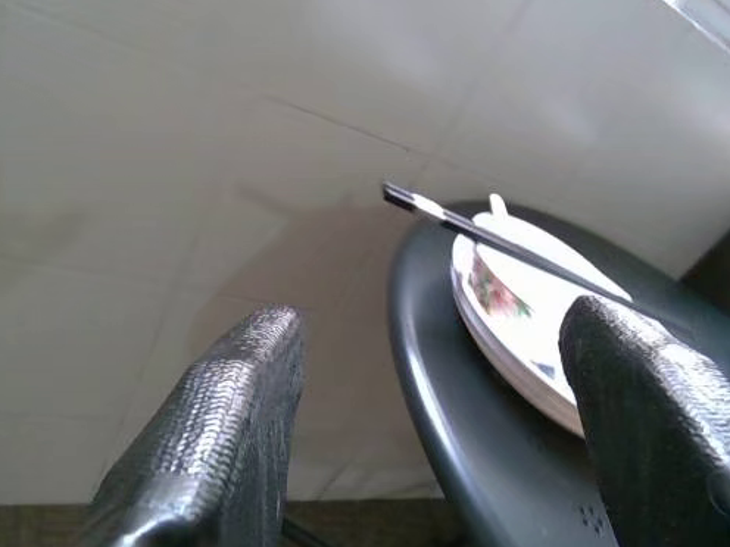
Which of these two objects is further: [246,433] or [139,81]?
[139,81]

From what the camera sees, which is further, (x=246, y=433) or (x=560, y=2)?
(x=560, y=2)

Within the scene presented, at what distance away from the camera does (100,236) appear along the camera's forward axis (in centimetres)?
56.2

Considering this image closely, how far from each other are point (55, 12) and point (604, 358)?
467 mm

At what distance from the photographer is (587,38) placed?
1.837 feet

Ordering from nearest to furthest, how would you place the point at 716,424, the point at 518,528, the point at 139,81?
the point at 716,424 < the point at 518,528 < the point at 139,81

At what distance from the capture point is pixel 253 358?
0.076 m

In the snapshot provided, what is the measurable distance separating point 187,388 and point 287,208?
536 mm

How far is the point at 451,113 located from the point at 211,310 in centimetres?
33.4

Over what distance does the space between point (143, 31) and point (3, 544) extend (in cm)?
70.4

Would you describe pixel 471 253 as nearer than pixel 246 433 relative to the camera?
No

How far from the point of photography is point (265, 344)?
0.265ft

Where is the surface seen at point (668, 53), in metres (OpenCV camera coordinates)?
(0.312, -0.226, 0.602)

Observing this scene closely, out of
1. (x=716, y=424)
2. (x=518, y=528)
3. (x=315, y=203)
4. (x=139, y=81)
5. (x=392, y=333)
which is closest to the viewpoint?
(x=716, y=424)

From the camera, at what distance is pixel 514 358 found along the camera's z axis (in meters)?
0.345

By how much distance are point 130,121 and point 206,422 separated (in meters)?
0.485

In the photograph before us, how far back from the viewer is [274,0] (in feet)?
1.507

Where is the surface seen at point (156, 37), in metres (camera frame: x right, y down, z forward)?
(-0.157, -0.178, 0.454)

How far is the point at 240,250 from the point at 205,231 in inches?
1.71

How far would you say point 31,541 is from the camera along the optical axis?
799mm

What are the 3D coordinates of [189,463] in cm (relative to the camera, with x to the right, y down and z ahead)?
(-1.8, 1.9, 6.0)

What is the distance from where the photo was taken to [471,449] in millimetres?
309

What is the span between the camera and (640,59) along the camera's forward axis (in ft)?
1.950
